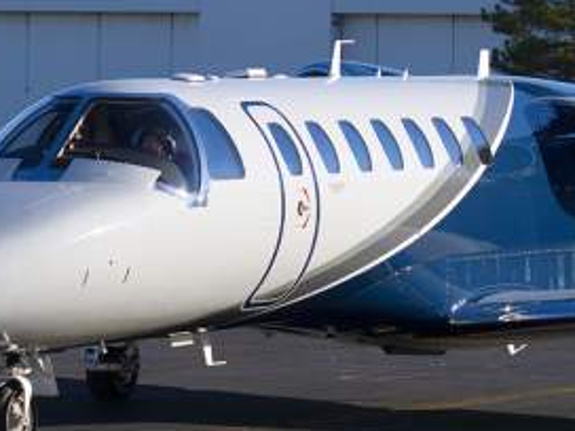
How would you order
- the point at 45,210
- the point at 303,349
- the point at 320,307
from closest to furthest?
the point at 45,210, the point at 320,307, the point at 303,349

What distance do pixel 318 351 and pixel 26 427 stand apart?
7.82m

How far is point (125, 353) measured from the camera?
17.8 meters

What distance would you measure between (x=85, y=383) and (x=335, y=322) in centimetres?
282

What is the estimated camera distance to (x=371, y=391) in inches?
742

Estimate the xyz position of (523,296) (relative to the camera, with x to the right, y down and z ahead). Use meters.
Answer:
(1.69, 0.59, 17.27)

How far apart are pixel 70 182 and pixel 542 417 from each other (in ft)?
14.4

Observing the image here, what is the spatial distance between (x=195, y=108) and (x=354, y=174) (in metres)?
1.56

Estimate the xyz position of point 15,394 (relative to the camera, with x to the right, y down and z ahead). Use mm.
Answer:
(-1619, 1065, 14570)

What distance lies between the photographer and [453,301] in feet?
56.7

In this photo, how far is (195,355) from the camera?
70.9 ft

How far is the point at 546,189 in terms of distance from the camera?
18401 millimetres

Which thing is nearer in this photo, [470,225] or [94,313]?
[94,313]

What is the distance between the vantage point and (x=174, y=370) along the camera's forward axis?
20.3 m

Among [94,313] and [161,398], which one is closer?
[94,313]

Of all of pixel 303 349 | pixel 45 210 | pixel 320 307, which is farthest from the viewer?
pixel 303 349

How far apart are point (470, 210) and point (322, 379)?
2765 mm

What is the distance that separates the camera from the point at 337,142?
1670 cm

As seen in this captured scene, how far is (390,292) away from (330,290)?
0.54 meters

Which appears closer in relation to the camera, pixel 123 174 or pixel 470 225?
pixel 123 174

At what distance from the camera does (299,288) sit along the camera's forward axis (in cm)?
1626

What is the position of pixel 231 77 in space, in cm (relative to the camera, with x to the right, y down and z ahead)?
(-40, -98, 1711)

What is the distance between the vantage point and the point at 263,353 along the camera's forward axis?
874 inches
